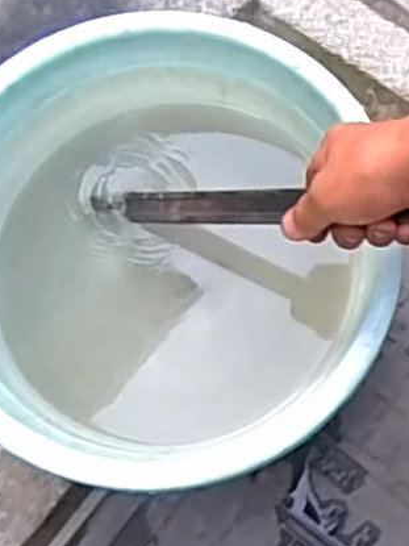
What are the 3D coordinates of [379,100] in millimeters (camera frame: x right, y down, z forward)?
(178, -175, 841)

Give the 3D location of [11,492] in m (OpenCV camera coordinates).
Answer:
(-0.163, 0.186, 0.758)

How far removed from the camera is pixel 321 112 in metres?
0.700

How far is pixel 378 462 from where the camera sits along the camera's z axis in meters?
0.748

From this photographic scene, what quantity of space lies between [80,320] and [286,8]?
38.9cm

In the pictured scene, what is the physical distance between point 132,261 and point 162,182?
0.254ft

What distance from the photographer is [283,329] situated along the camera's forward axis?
0.790 m

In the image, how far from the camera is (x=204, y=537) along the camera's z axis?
0.749 metres

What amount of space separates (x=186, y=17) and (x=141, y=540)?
1.468 ft

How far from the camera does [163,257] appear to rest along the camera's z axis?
78.3 centimetres

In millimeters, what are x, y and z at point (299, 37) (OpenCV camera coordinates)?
(99, -247, 870)

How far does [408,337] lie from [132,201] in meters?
0.281

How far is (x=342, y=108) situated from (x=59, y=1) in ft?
1.228

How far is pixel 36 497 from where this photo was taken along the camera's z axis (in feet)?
2.490

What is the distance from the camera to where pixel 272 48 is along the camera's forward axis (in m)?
0.698

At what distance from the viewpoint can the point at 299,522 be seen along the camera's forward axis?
742 millimetres

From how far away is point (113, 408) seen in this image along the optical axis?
71.5 cm

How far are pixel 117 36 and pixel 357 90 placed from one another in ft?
0.882
